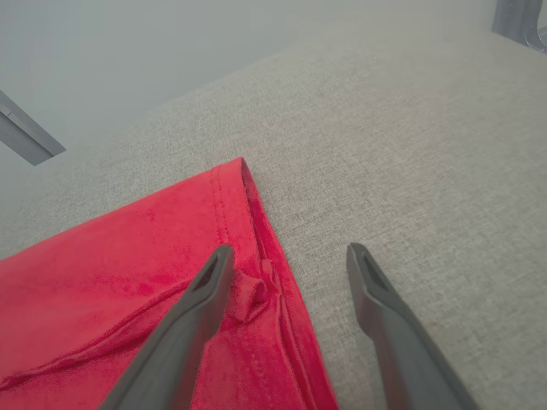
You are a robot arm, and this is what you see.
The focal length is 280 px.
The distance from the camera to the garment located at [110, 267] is 13.5 centimetres.
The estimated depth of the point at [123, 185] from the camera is 19.9 centimetres.
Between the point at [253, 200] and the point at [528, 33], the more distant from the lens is the point at [528, 33].
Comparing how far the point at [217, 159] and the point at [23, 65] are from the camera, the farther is the point at [23, 65].
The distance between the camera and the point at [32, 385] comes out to 11.1 centimetres.
